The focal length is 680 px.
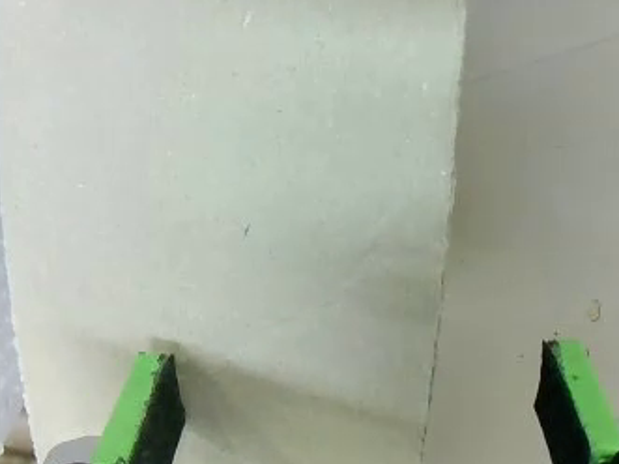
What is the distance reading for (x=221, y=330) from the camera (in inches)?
5.35

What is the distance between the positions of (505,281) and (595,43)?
10.8 centimetres

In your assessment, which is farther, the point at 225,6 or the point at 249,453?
the point at 249,453

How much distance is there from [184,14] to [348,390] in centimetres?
7.9

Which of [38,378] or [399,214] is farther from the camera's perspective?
[38,378]

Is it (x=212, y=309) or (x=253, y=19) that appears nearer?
(x=253, y=19)

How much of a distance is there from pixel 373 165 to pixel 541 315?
0.653ft

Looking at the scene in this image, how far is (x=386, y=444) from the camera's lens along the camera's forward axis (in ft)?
0.45

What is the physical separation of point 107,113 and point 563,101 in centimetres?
19.7

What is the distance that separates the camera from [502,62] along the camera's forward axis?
0.25 m

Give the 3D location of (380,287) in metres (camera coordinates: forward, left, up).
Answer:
(0.125, -0.013, -0.010)

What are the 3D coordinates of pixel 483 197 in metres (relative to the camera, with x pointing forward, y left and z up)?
(0.271, -0.071, 0.014)

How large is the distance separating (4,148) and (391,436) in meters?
0.10

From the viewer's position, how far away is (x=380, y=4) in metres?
0.11

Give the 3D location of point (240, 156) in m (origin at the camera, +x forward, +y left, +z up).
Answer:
(0.123, 0.013, 0.014)

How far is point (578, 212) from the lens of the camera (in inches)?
10.72

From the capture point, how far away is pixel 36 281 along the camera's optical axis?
14.4 centimetres

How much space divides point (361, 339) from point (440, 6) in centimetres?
6.4

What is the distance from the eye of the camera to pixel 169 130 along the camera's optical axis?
12.5 cm

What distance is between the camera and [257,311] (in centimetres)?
13.2

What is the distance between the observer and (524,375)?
0.973ft
